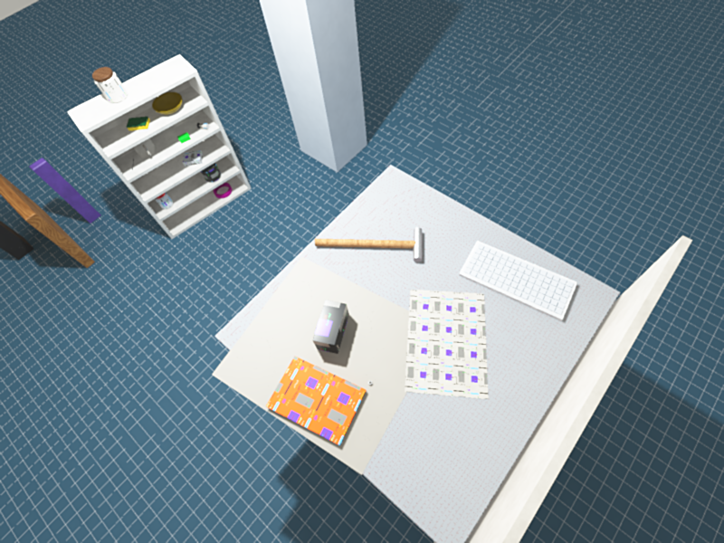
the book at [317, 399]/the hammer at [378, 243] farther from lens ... The hammer
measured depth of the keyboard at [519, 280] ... 120 centimeters
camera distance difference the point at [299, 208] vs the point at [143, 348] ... 34 centimeters
